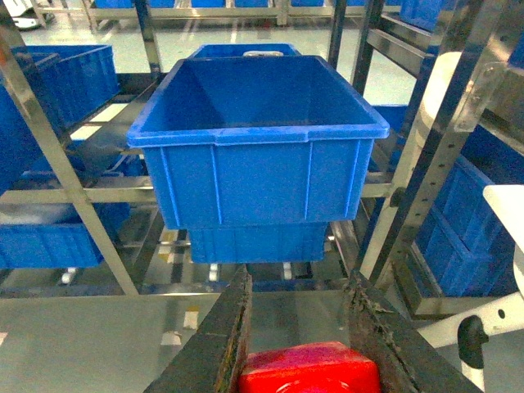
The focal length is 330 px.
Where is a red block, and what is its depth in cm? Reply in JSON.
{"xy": [309, 370], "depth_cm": 7.2}
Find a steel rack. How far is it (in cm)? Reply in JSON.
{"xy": [70, 180], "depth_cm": 62.6}
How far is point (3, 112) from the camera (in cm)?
62.2
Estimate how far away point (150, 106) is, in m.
0.516
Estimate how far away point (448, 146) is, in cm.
64.7
